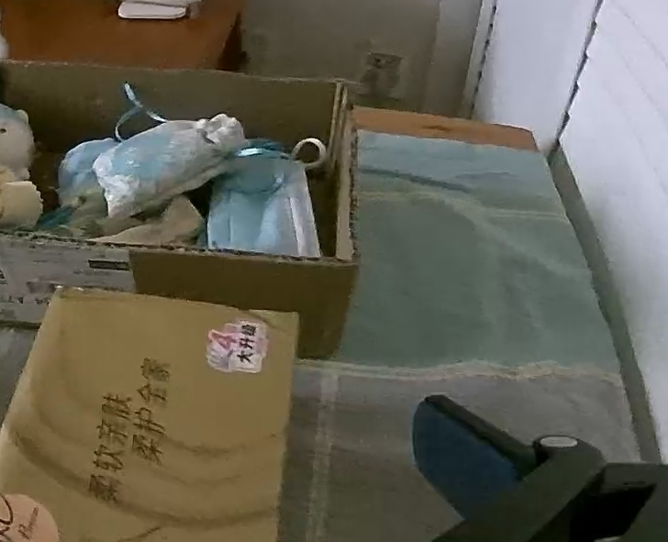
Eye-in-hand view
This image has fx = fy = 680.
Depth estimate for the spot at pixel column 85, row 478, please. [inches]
7.5 in
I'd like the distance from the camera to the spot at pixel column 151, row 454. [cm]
20.2 cm
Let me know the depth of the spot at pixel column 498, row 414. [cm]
29.6 cm
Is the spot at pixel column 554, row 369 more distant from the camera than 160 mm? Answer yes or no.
yes
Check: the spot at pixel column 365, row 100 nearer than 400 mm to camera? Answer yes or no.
no
